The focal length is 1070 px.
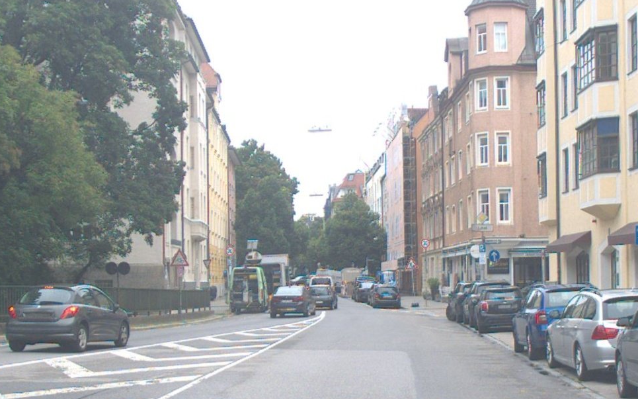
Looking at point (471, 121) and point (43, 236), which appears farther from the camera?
point (471, 121)

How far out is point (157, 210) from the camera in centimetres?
4679

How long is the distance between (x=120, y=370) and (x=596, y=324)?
821 cm

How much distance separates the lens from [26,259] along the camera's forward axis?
4014 cm

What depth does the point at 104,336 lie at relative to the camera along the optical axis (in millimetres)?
24844

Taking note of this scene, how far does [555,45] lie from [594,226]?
10.1 meters

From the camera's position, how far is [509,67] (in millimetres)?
66539

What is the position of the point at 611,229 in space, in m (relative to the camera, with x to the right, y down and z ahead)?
(10.96, 1.08, 39.89)

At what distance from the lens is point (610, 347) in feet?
53.4

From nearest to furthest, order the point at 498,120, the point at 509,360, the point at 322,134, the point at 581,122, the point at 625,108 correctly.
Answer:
the point at 509,360, the point at 625,108, the point at 581,122, the point at 322,134, the point at 498,120

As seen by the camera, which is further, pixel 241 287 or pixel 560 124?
pixel 241 287

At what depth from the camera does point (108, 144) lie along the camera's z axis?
150ft

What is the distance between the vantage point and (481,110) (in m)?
67.2

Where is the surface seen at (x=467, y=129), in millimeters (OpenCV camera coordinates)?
(10097, -4525, 72725)

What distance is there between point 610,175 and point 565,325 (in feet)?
71.0

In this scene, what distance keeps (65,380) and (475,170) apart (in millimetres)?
52185

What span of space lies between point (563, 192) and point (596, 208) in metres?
8.36

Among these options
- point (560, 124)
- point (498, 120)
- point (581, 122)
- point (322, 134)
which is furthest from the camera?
point (498, 120)

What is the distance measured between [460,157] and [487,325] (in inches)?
1703

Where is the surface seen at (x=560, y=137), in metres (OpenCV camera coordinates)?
(10.93, -2.63, 48.49)

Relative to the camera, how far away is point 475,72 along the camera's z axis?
67.0m

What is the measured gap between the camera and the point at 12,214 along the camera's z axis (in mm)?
41825

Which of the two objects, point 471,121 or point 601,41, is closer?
point 601,41
